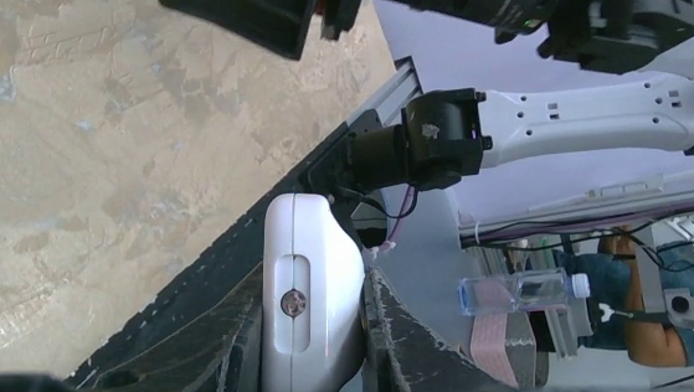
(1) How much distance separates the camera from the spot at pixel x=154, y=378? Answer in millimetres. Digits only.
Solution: 75
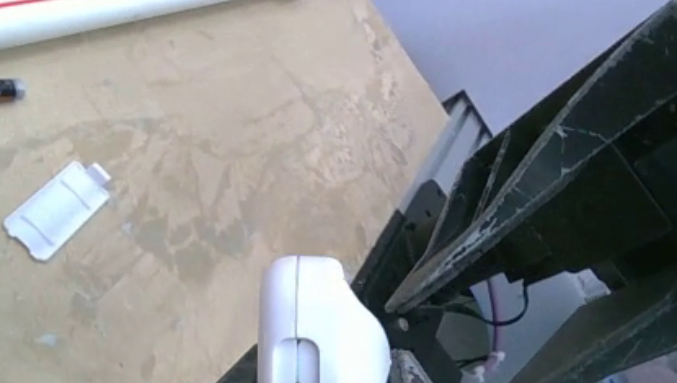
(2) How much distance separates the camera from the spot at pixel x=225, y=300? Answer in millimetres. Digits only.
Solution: 381
